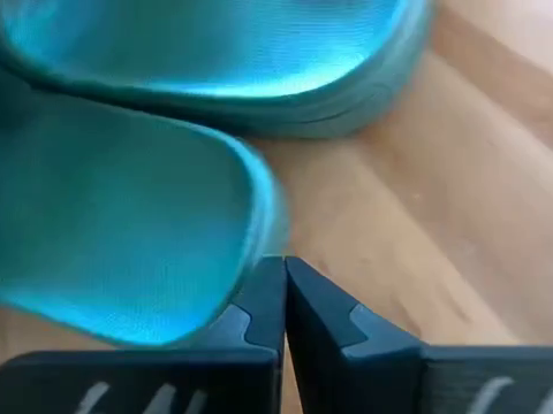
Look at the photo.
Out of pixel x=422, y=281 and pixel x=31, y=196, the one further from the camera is pixel x=31, y=196.
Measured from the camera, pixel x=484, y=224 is 11.7 cm away.
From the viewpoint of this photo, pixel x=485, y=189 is 12.0 cm away.
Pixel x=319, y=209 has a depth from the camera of 13.4 cm.
